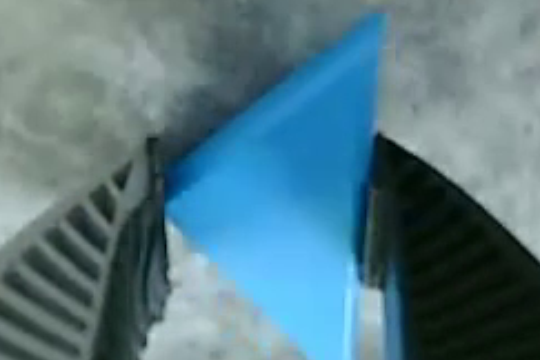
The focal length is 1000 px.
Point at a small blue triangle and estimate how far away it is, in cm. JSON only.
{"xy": [270, 194], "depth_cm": 11.9}
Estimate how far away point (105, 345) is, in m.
0.094
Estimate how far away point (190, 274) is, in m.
0.132
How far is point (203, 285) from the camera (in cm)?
13.4
